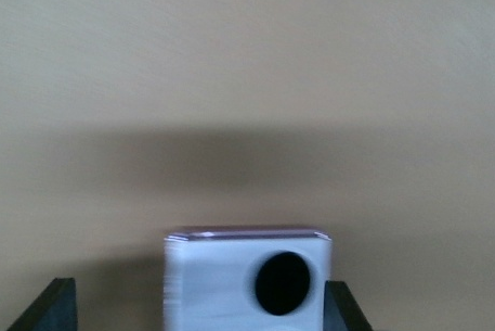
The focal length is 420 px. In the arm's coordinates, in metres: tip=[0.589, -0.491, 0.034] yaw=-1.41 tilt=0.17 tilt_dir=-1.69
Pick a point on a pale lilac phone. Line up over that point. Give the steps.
Pale lilac phone: pixel (247, 304)
Where the gripper would land: (197, 273)
Error right in the image ~ 0.022 m
Error up in the image ~ -0.017 m
Image right, in the arm's axes = (cos(yaw), sin(yaw)) = (cos(-1.41), sin(-1.41)) = (0.160, -0.987)
Image up, in the arm's axes = (-sin(yaw), cos(yaw)) = (0.987, 0.160)
Move = error right * image right + error up * image up = 0.022 * (0.160, -0.987) + (-0.017) * (0.987, 0.160) = (-0.013, -0.024) m
Goal = tip + move = (0.589, -0.491) + (-0.013, -0.024) = (0.576, -0.515) m
Length of the move = sqrt((-0.013)**2 + (-0.024)**2) = 0.027 m
Already lined up (within 0.02 m)? 0.027 >= 0.02, so no
